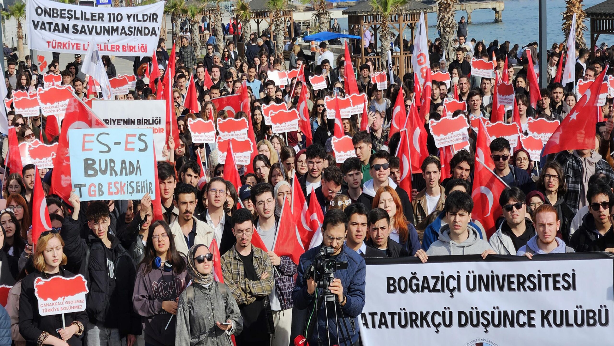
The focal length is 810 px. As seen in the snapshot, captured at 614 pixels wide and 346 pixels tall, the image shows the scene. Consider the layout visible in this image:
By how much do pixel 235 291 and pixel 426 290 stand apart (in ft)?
4.57

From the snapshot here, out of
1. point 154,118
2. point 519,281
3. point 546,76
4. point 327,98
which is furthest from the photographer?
point 546,76

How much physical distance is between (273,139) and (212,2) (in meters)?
34.0

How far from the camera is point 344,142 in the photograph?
9562mm

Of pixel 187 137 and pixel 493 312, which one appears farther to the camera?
pixel 187 137

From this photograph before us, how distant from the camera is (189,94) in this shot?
13.0m

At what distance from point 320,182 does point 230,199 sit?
4.53ft

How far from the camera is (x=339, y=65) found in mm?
17297

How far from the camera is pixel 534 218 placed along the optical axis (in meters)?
6.16

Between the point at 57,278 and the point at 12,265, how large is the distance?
3.27ft

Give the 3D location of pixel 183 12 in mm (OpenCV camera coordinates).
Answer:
(-5883, -7609, 38375)

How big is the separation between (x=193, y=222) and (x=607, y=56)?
48.9 feet

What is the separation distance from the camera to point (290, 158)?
930cm

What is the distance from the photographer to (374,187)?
25.5ft

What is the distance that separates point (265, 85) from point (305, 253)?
795 centimetres

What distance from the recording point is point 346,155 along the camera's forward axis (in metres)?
9.57

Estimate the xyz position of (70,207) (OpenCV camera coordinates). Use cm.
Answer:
(-234, 34, 800)

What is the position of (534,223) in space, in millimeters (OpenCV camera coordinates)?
(1752, 385, 6211)

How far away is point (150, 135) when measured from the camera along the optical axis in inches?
281

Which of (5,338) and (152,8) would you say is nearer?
(5,338)

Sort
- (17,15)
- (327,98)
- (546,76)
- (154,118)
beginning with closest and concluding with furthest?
(154,118), (327,98), (546,76), (17,15)

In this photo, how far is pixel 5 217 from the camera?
6887mm
